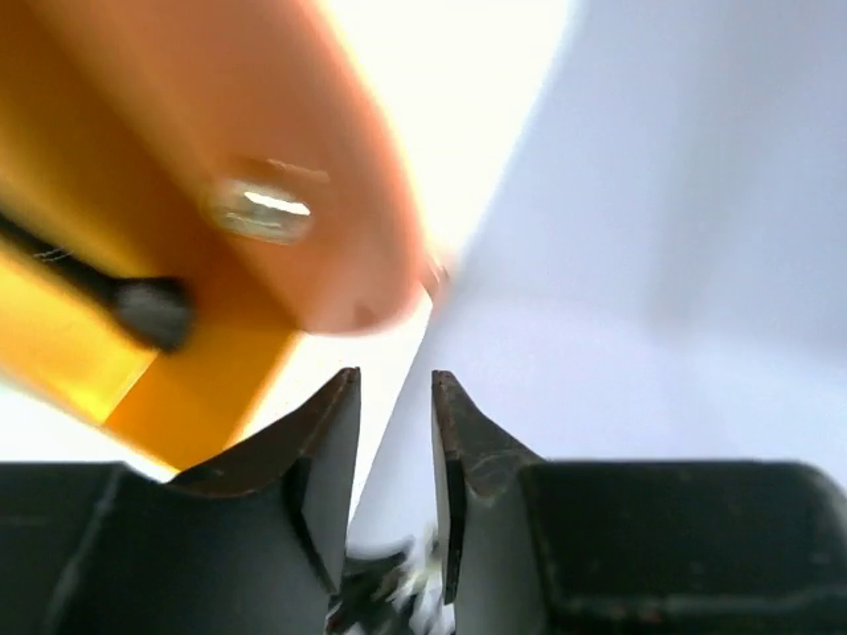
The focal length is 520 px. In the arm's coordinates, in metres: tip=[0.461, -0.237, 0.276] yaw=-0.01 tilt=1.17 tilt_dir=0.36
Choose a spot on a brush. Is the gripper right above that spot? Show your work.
Brush: at (151, 307)
Spot straight below the gripper: (56, 283)
Offset right in the picture: about 0.029 m
Offset up in the picture: about -0.024 m
Picture right, in the arm's axes = (cos(yaw), sin(yaw)) = (cos(-0.01), sin(-0.01)) = (1.000, -0.010)
Picture up, in the arm's axes = (-sin(yaw), cos(yaw)) = (0.010, 1.000)
Move = offset right * picture right + offset up * picture up = 0.029 * (1.000, -0.010) + (-0.024) * (0.010, 1.000) = (0.029, -0.024) m
Goal = tip + move = (0.461, -0.237) + (0.029, -0.024) = (0.490, -0.261) m
Distance to move = sqrt(0.029^2 + (-0.024)^2) = 0.038 m
Lined up (within 0.02 m)? 0.038 >= 0.02, so no
